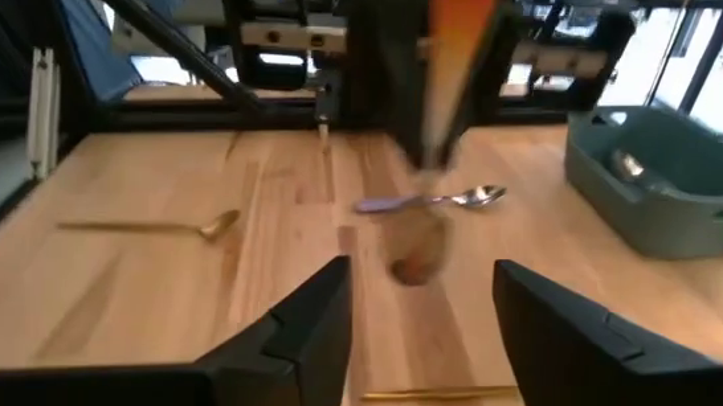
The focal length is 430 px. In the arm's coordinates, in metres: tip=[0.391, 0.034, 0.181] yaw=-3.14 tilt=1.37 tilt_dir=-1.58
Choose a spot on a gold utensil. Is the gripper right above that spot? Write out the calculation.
Gold utensil: at (209, 232)
Going straight down, the gripper lands: below the image
Gap right in the image ≈ -0.181 m
Gap up in the image ≈ 0.249 m
Image right, in the arm's axes = (cos(yaw), sin(yaw)) = (cos(-3.14), sin(-3.14)) = (-1.000, -0.002)
Image up, in the arm's axes = (-sin(yaw), cos(yaw)) = (0.002, -1.000)
Move = gap right * image right + gap up * image up = -0.181 * (-1.000, -0.002) + 0.249 * (0.002, -1.000) = (0.181, -0.249) m
New position = tip + move = (0.391, 0.034) + (0.181, -0.249) = (0.572, -0.215) m
Length of the move = sqrt(0.181^2 + (-0.249)^2) = 0.308 m
Lined up (within 0.02 m)? 0.308 >= 0.02, so no
